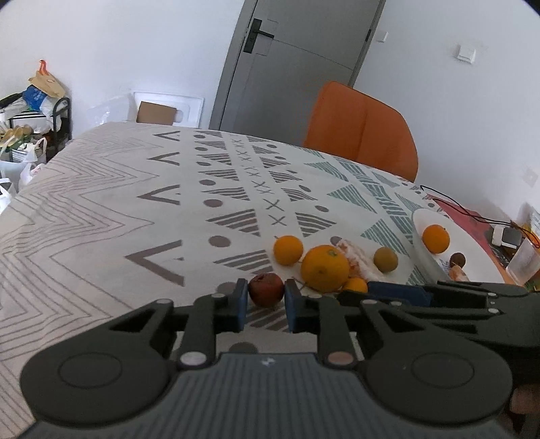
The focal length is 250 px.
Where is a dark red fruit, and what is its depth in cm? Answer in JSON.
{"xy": [266, 289], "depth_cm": 14.3}
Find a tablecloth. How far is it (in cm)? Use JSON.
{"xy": [101, 216], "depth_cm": 18.5}
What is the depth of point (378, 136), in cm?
77.7
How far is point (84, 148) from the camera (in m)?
0.26
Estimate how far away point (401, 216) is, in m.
0.37
